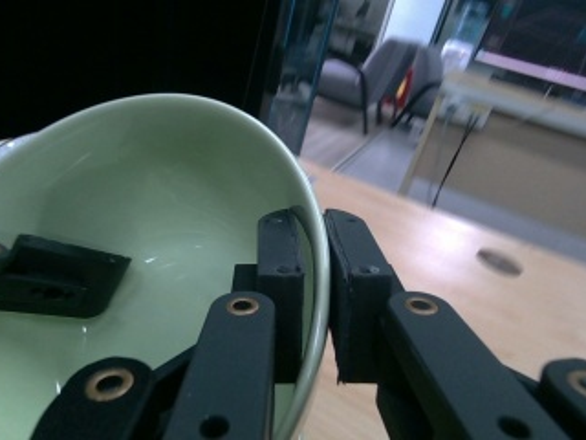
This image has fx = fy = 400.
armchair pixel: [363, 77]
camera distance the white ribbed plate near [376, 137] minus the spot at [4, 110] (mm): Not visible
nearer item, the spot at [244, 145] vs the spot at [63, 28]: spot at [244, 145]
